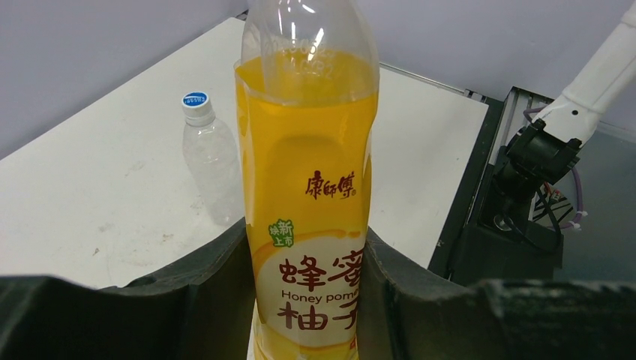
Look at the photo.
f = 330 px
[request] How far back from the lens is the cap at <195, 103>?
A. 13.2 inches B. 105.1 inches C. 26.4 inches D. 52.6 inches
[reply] A
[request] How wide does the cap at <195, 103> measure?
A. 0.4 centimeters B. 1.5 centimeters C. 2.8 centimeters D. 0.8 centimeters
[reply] C
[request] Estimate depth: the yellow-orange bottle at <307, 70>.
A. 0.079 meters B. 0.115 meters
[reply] A
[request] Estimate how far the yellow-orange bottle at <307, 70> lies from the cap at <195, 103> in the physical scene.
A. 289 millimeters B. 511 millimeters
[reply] A
